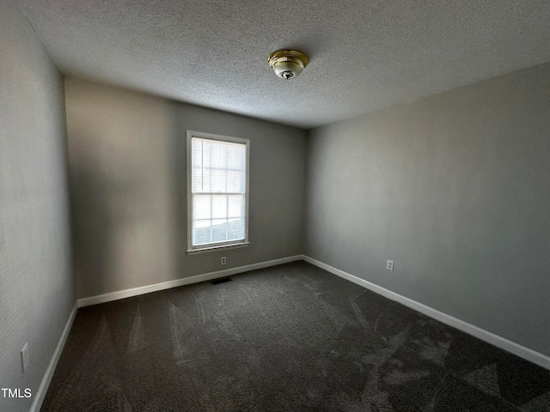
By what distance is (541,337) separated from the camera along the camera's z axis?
1.84 m

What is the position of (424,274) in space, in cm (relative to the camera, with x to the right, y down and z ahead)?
(171, 78, 259)

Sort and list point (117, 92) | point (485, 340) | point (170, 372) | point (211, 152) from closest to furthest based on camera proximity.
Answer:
point (170, 372)
point (485, 340)
point (117, 92)
point (211, 152)

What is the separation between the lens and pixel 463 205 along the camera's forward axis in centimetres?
228

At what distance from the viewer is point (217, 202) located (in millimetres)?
3389

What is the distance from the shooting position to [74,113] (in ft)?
7.80

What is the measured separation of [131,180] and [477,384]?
3710mm

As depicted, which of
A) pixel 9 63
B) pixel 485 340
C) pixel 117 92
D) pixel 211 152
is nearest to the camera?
pixel 9 63

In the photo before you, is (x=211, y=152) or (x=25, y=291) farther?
(x=211, y=152)

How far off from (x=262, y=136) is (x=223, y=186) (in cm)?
105

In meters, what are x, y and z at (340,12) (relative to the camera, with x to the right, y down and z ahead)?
(0.39, -1.16, 1.36)

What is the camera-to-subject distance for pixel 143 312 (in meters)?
2.46

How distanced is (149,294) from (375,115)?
12.3ft

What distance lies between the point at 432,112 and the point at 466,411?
2595mm

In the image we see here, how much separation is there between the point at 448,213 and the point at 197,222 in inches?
120

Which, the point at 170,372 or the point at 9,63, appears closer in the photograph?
the point at 9,63

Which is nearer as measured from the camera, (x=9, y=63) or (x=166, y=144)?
(x=9, y=63)

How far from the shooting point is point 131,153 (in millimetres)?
2705

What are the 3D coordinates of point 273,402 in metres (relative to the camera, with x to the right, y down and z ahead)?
(-0.01, 1.26, 1.46)

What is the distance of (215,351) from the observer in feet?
6.28

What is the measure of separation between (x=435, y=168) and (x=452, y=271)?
110 centimetres

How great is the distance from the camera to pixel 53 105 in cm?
195

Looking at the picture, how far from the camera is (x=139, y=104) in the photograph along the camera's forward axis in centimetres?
270
